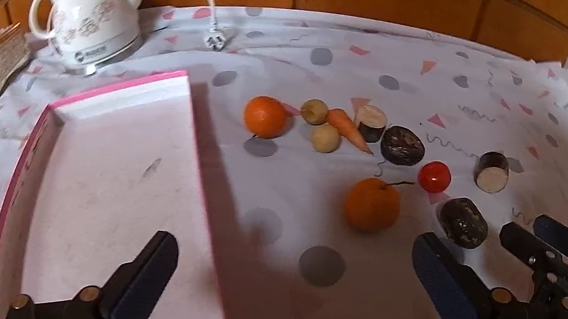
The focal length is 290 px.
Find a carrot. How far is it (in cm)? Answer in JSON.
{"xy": [339, 120], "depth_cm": 27.3}
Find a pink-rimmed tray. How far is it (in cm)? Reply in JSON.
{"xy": [107, 172], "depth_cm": 21.1}
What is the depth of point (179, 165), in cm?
22.5
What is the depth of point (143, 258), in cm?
8.2
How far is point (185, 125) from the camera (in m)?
0.262
